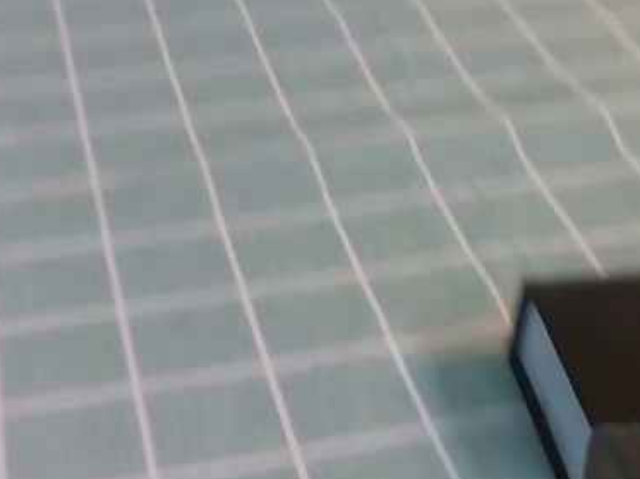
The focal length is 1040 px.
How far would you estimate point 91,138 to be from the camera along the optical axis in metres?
0.465

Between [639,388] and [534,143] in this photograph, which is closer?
[639,388]

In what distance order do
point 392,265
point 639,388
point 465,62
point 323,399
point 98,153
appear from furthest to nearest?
point 465,62
point 98,153
point 392,265
point 323,399
point 639,388

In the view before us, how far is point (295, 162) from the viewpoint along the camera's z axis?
461 mm

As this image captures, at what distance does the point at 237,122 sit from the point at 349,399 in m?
0.170

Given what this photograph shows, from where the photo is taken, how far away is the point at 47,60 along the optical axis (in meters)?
0.510

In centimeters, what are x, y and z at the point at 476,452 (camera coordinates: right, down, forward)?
(5.2, 7.1, 34.5)

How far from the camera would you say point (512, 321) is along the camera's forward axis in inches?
14.78

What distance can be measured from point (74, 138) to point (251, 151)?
79 millimetres

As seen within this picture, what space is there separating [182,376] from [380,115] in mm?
183

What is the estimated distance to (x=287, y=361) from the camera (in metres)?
0.371

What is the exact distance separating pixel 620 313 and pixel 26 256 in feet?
0.729

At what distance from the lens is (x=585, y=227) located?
439 mm

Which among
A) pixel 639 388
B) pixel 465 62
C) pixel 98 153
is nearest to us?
pixel 639 388

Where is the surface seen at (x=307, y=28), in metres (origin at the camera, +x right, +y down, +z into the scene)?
(-0.006, -0.109, 0.546)

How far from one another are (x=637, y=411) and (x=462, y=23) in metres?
0.291

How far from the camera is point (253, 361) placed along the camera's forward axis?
370mm

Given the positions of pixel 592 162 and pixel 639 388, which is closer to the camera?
pixel 639 388

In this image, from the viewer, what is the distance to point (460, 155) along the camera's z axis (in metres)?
0.471

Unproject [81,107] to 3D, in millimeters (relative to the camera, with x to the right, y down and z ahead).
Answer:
(-111, -61, 483)

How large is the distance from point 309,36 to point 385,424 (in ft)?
0.832

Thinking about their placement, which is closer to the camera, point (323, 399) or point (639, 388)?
point (639, 388)

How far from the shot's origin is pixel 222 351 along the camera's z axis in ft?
1.224
